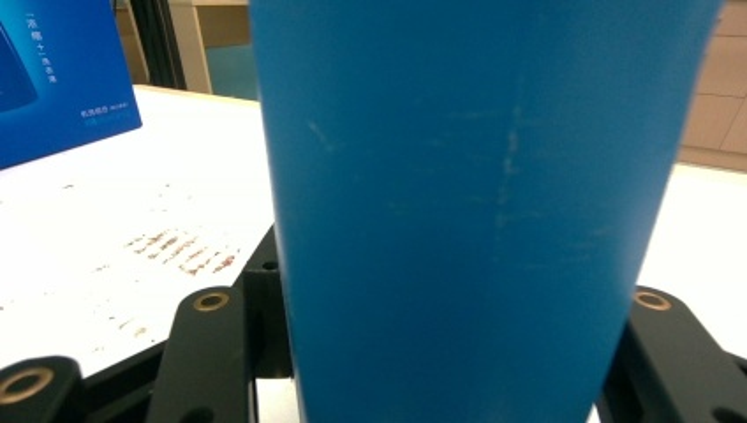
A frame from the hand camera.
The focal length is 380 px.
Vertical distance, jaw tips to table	7.0 cm
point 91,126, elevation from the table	1.7 cm
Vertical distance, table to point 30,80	6.7 cm
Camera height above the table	13.3 cm
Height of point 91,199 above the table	0.0 cm
